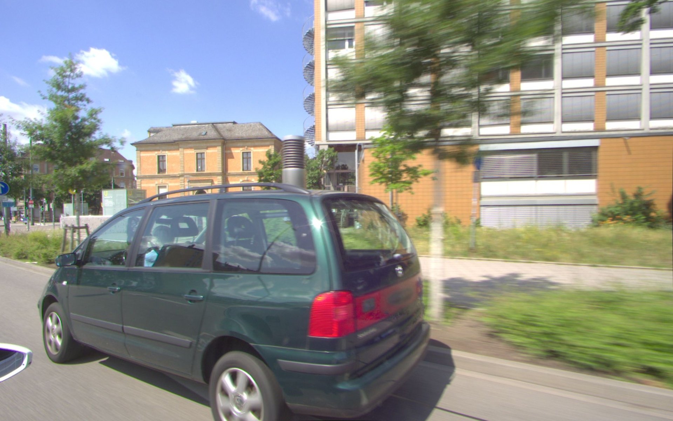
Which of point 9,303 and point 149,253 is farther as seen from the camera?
point 9,303

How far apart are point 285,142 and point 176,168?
39.3 metres

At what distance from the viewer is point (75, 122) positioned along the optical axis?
10.5 m

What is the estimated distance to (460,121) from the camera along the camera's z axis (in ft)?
13.0

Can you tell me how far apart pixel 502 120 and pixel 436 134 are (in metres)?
0.88

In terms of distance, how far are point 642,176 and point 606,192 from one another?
1776 mm

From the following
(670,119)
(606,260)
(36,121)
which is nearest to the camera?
(606,260)

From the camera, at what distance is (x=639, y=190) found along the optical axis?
17.3m

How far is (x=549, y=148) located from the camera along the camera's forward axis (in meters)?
18.2

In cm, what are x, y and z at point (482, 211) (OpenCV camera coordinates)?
(803, -29, 1893)

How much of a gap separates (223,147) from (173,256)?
1811 inches

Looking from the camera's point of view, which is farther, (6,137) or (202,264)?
(6,137)

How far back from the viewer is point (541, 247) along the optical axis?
10.3 m

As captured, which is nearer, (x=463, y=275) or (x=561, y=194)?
(x=463, y=275)

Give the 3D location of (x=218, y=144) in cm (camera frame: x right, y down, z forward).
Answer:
(-1568, -924, 4564)

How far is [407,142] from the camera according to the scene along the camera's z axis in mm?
4858

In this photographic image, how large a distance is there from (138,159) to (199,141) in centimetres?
977

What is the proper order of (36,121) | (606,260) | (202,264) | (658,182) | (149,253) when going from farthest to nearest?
(658,182)
(36,121)
(606,260)
(149,253)
(202,264)

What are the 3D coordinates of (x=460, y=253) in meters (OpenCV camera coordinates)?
(3.67, 1.04, 10.20)

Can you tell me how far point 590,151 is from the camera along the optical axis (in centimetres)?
1797

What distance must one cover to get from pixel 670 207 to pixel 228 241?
21.9 meters

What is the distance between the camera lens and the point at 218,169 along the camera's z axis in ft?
150

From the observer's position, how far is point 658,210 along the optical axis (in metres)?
17.2
